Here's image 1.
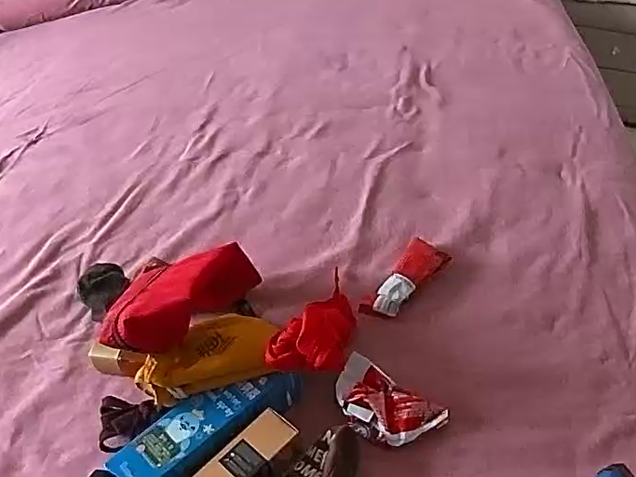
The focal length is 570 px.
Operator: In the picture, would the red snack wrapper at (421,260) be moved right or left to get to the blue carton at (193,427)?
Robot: left
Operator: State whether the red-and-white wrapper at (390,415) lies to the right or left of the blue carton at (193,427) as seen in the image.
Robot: right
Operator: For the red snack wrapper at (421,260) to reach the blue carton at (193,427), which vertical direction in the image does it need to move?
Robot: down
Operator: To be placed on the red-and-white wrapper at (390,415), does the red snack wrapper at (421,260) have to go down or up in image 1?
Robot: down
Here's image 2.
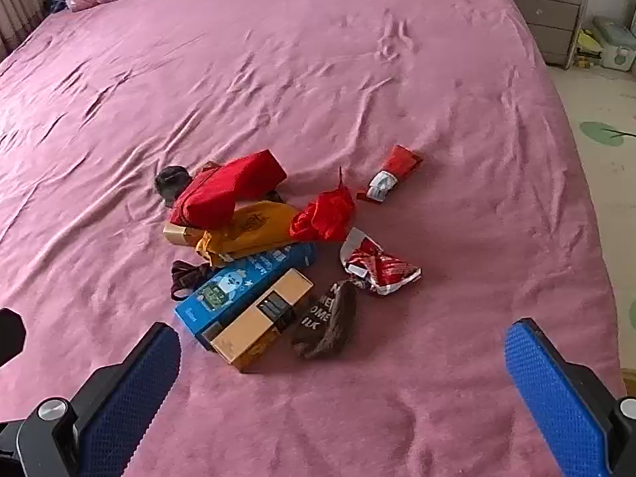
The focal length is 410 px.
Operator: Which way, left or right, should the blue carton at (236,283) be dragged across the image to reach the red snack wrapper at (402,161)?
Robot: right
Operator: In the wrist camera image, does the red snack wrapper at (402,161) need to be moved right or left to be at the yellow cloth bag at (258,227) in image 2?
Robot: left
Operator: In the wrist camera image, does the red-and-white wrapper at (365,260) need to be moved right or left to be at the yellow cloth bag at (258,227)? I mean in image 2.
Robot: left
